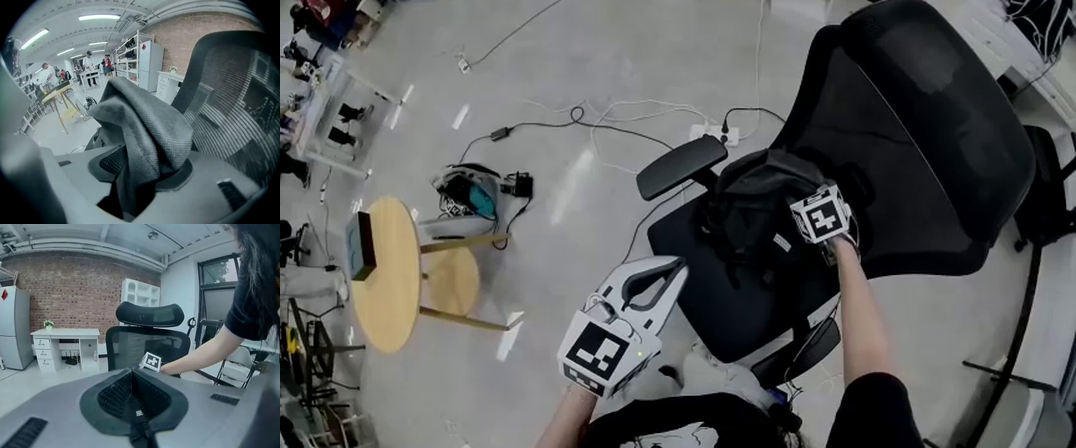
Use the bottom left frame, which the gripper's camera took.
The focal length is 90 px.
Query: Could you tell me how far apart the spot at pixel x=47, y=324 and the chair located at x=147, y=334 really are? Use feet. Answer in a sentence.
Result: Going straight from the spot at pixel x=47, y=324 to the chair located at x=147, y=334 covers 5.9 ft.
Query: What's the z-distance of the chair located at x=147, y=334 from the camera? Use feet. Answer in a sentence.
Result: The camera sees the chair located at x=147, y=334 at a depth of 1.9 ft.
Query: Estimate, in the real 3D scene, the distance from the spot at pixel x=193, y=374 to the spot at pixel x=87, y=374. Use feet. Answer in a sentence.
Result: As the crow flies, the spot at pixel x=193, y=374 to the spot at pixel x=87, y=374 is 6.8 ft.
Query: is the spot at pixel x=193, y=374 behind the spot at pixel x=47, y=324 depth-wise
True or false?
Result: true
